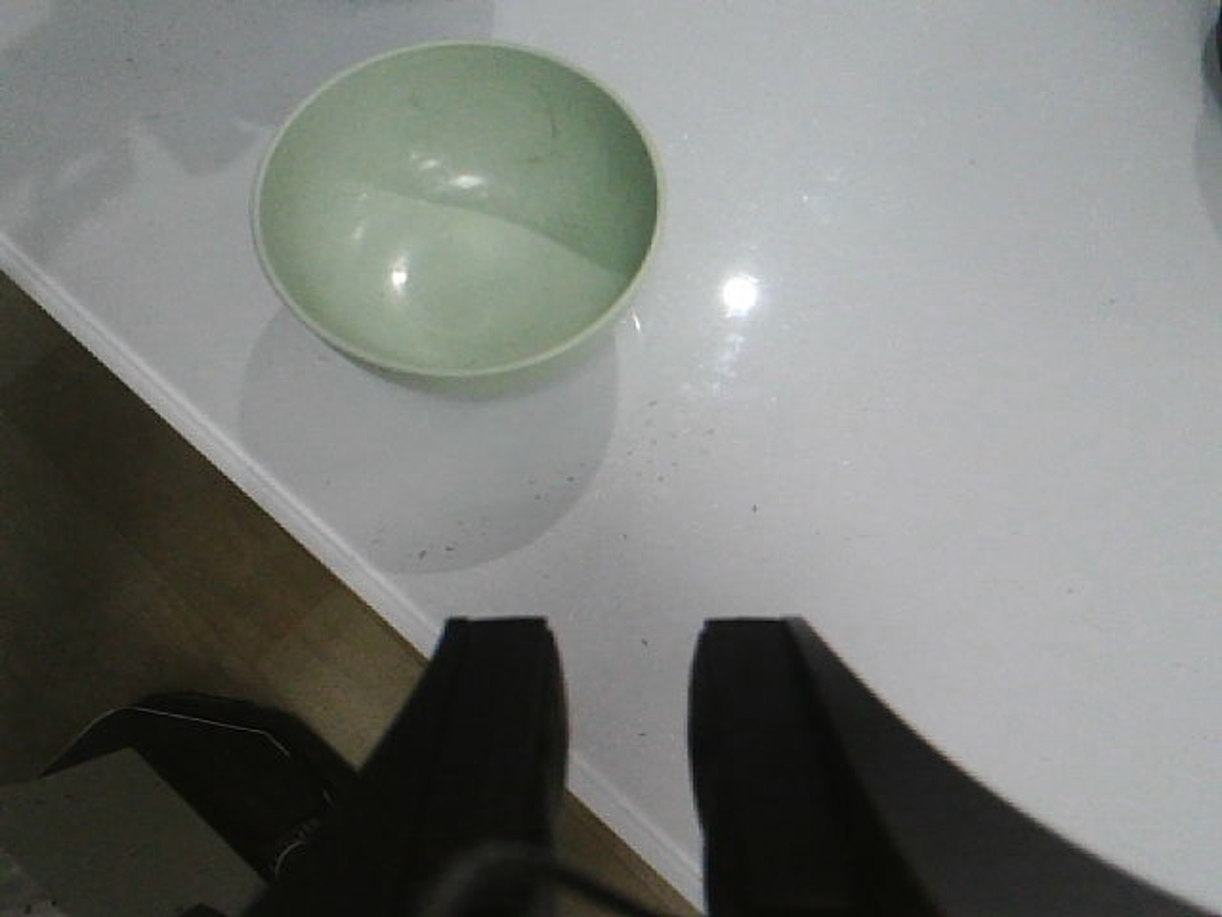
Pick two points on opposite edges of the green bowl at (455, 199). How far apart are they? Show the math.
Physical size ≈ 12.9 cm
Edge pixels: (254, 209), (657, 209)
Size in the image = 657 - 254 = 403 px
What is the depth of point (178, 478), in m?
1.08
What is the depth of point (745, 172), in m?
0.39
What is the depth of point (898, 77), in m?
0.42
